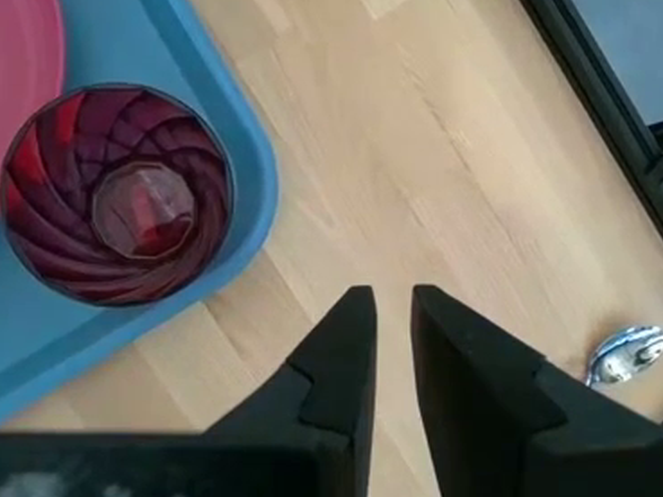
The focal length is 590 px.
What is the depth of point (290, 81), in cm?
36.4
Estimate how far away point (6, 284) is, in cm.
31.8
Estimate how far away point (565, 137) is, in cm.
40.2
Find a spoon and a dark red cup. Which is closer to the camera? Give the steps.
Spoon: pixel (629, 352), depth ≈ 39.5 cm
Dark red cup: pixel (115, 169), depth ≈ 33.0 cm
Compare the depths: 33.0 < 39.5
Closer: dark red cup
